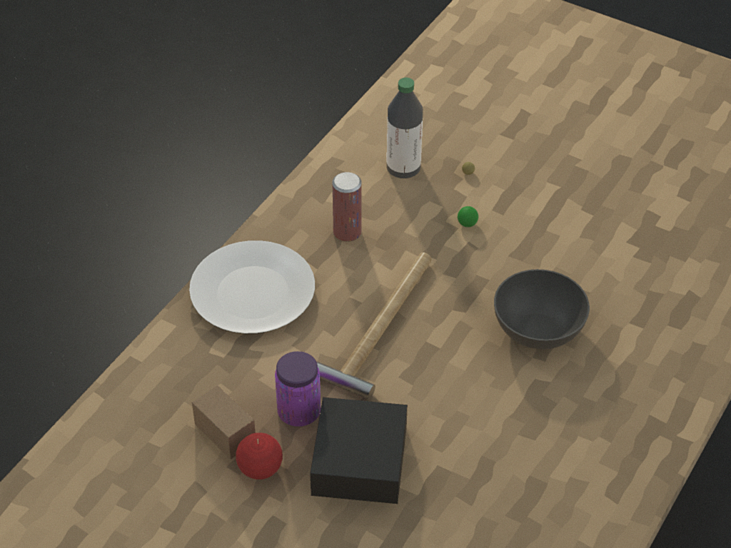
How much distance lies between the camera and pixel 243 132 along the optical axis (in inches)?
149.70

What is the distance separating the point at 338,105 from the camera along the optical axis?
387.8cm

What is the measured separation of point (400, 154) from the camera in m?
2.730

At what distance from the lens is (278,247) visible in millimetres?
2620

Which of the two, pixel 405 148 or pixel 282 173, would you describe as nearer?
pixel 405 148

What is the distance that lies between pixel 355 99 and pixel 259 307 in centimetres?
146.4

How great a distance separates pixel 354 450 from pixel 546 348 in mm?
404

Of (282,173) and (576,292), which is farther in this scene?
(282,173)

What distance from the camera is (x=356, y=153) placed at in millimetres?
2823

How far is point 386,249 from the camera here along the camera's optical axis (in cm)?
264.6

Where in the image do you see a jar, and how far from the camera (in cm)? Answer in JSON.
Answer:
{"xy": [298, 389], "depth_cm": 229.4}

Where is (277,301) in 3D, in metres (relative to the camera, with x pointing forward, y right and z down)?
(2.552, -0.157, 0.049)

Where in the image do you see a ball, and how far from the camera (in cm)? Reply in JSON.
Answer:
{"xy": [468, 168], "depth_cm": 276.4}

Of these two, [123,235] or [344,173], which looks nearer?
[344,173]

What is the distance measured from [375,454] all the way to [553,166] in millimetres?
817

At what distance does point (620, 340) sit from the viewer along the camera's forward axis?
98.39 inches

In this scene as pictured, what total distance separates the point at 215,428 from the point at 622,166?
1007mm

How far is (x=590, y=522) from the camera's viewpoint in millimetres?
2244

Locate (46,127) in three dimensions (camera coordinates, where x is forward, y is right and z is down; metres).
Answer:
(3.813, -0.851, -0.391)
